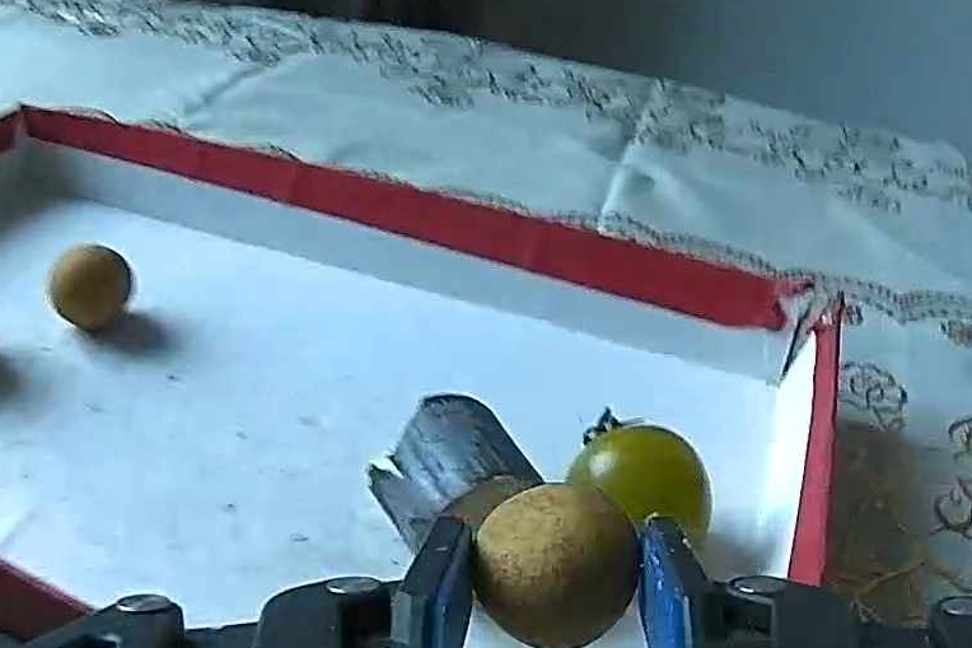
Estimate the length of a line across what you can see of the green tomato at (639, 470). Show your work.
Actual size ≈ 3.4 cm
Endpoints: (581, 442), (712, 505)
Apparent size = √((712 − 581)² + (505 − 442)²) = 145 px
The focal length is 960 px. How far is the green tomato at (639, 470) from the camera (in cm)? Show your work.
Distance = focal length × actual size ÷ apparent size = 960 × 3.4 ÷ 145 = 22.5 cm
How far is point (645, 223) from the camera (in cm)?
41.1
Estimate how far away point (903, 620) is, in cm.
22.9
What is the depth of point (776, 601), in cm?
9.4
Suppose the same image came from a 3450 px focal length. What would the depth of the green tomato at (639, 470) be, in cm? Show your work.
Distance = focal length × actual size ÷ apparent size = 3450 × 3.4 ÷ 145 = 80.9 cm
